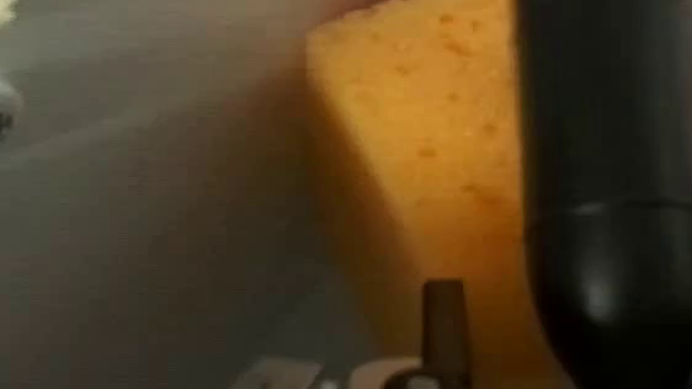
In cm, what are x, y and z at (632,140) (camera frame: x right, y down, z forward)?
(4.9, -0.9, 15.3)

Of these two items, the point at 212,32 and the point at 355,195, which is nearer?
the point at 212,32

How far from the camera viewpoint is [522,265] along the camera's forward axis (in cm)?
17.1

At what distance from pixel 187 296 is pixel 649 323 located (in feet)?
0.38

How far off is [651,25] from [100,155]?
0.10 metres

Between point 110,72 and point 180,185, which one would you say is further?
point 180,185

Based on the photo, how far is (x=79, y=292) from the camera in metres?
0.18

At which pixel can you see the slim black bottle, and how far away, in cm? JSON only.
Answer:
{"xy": [611, 96], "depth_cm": 15.7}

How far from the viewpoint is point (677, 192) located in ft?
0.49

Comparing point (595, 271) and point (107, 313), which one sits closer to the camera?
point (595, 271)

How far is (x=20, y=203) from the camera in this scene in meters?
0.15

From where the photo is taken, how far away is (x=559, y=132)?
15.8 cm

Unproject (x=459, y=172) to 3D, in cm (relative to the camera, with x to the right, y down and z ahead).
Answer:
(2.3, -0.4, 17.8)

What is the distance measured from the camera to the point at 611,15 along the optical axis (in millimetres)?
164

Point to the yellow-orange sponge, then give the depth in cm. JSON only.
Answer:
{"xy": [426, 122], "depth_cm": 18.3}

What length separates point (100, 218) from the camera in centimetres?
17.3

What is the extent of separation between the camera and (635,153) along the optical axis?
151 millimetres

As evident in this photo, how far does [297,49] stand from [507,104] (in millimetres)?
47

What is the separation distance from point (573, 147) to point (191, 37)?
2.76 inches
